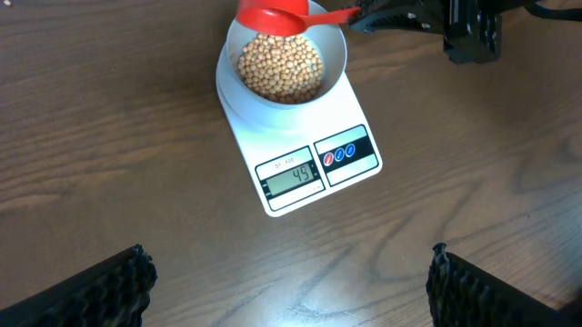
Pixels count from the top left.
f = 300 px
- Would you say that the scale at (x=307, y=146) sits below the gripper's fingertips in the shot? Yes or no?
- No.
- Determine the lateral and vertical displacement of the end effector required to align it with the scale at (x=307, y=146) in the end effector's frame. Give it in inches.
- 0.6 inches to the right, then 2.4 inches down.
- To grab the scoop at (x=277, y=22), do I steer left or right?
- Left.
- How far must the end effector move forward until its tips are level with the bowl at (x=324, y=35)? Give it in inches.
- 11.0 inches.
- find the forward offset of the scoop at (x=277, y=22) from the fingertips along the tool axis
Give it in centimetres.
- 22.3 centimetres.
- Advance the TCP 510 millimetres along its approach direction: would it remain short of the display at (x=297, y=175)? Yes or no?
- No.
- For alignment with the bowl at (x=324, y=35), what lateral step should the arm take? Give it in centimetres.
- 3.3 centimetres to the right.
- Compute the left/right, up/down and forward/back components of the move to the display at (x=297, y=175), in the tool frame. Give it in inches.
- 0.2 inches to the right, then 3.5 inches down, then 9.0 inches forward.
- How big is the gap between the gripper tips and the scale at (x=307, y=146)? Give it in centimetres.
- 25.3 centimetres.
